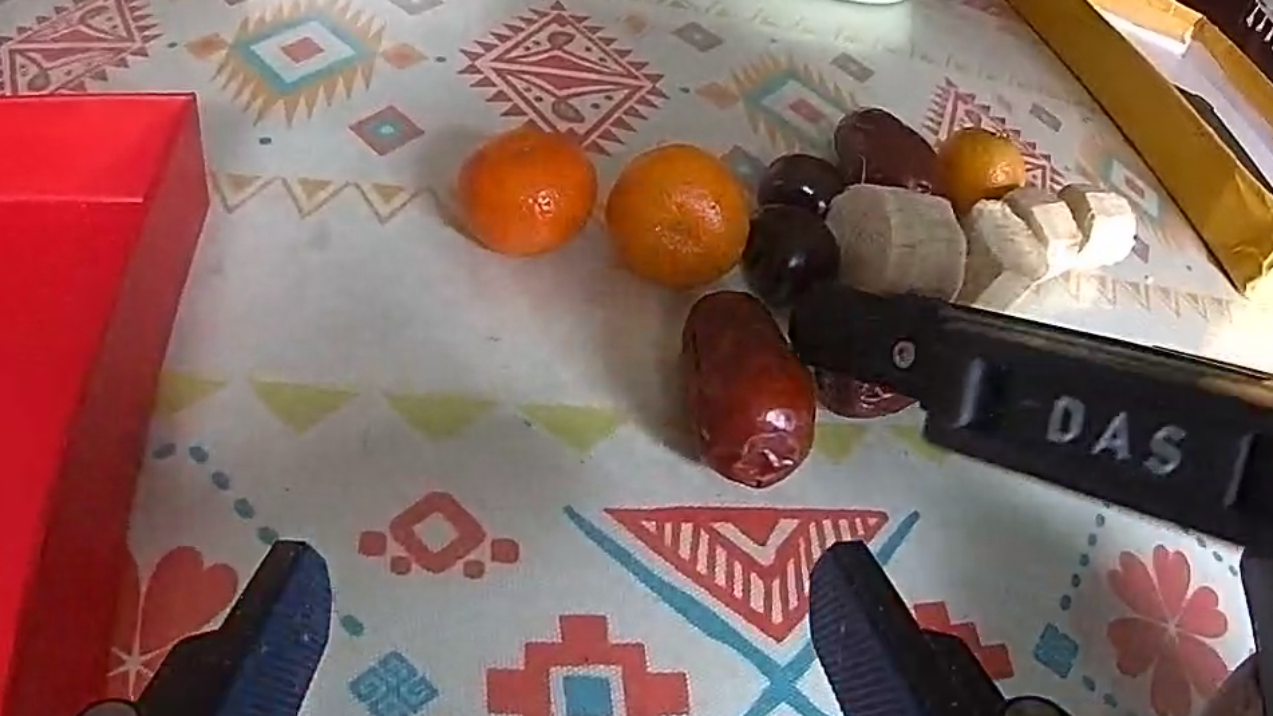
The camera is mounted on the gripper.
Need depth of the brown date at <748, 390> from the camera. A rough figure will do. 0.16 m
Does the brown date at <748, 390> stretch wider than 0.05 m? Answer yes or no. No
